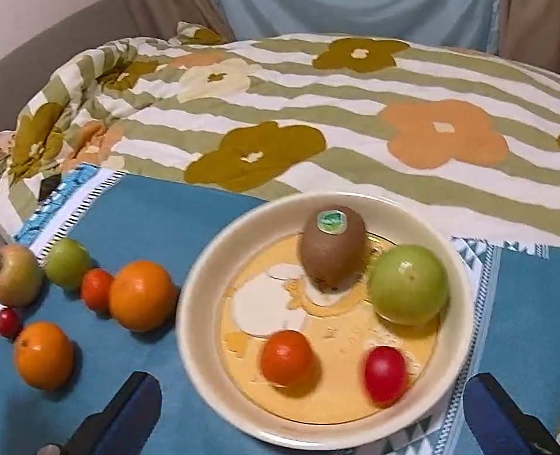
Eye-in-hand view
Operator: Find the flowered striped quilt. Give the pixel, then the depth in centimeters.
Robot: x=368, y=110, 77.5 cm
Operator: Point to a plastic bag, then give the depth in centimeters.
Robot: Plastic bag not visible.
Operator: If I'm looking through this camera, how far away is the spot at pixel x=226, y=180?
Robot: 71.0 cm.
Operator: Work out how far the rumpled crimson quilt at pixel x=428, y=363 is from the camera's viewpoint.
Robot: Not in frame.
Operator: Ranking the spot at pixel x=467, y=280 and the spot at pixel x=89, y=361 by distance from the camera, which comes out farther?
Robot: The spot at pixel x=89, y=361.
